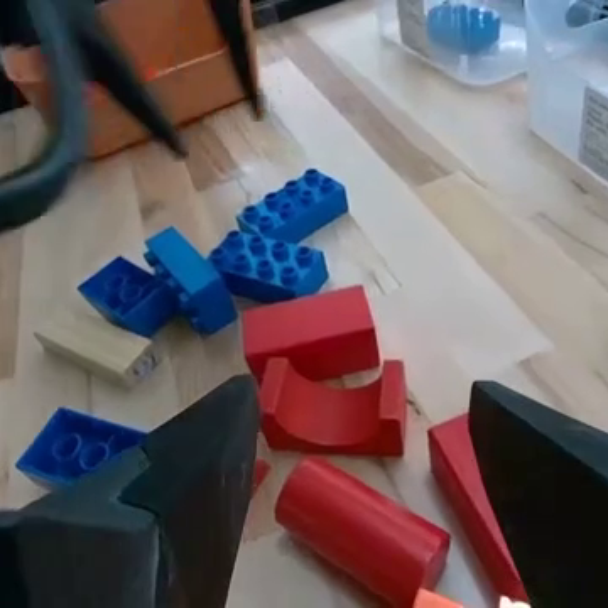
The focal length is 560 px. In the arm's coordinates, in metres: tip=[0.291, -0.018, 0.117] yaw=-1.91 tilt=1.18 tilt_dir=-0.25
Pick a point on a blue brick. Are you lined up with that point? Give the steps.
Blue brick: at (304, 205)
Where the gripper would land if it went straight down: (417, 587)
Gap right in the image: about -0.043 m
Gap up in the image: about 0.226 m
Image right, in the arm's axes = (cos(yaw), sin(yaw)) = (cos(-1.91), sin(-1.91)) = (-0.333, -0.943)
Image up, in the arm's axes = (-sin(yaw), cos(yaw)) = (0.943, -0.333)
Move = gap right * image right + gap up * image up = -0.043 * (-0.333, -0.943) + 0.226 * (0.943, -0.333) = (0.227, -0.035) m
New position = tip + move = (0.291, -0.018) + (0.227, -0.035) = (0.518, -0.053) m
Length of the move = sqrt(0.227^2 + (-0.035)^2) = 0.230 m
Lined up (within 0.02 m)? 0.230 >= 0.02, so no
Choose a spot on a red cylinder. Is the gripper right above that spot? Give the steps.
Red cylinder: at (362, 531)
Where the gripper would land if it went straight down: (417, 587)
Gap right in the image: about -0.016 m
Gap up in the image: about 0.019 m
Image right, in the arm's axes = (cos(yaw), sin(yaw)) = (cos(-1.91), sin(-1.91)) = (-0.333, -0.943)
Image up, in the arm's axes = (-sin(yaw), cos(yaw)) = (0.943, -0.333)
Move = gap right * image right + gap up * image up = -0.016 * (-0.333, -0.943) + 0.019 * (0.943, -0.333) = (0.023, 0.009) m
New position = tip + move = (0.291, -0.018) + (0.023, 0.009) = (0.314, -0.009) m
Length of the move = sqrt(0.023^2 + 0.009^2) = 0.025 m
Lined up (within 0.02 m)? 0.025 >= 0.02, so no
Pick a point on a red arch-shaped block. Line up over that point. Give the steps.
Red arch-shaped block: at (323, 419)
Where the gripper would land if it went straight down: (417, 587)
Gap right in the image: about -0.033 m
Gap up in the image: about 0.075 m
Image right, in the arm's axes = (cos(yaw), sin(yaw)) = (cos(-1.91), sin(-1.91)) = (-0.333, -0.943)
Image up, in the arm's axes = (-sin(yaw), cos(yaw)) = (0.943, -0.333)
Move = gap right * image right + gap up * image up = -0.033 * (-0.333, -0.943) + 0.075 * (0.943, -0.333) = (0.082, 0.006) m
New position = tip + move = (0.291, -0.018) + (0.082, 0.006) = (0.373, -0.012) m
Length of the move = sqrt(0.082^2 + 0.006^2) = 0.082 m
Lined up before moving (within 0.02 m)? 0.082 >= 0.02, so no
